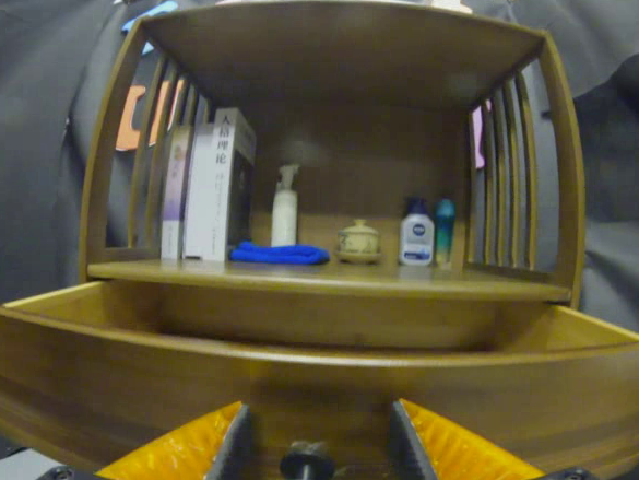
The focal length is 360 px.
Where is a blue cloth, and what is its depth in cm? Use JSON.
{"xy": [298, 254], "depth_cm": 52.7}
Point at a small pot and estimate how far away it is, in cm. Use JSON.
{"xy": [356, 250], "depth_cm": 58.9}
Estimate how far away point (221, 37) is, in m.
0.377
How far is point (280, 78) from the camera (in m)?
0.523
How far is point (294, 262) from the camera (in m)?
0.519
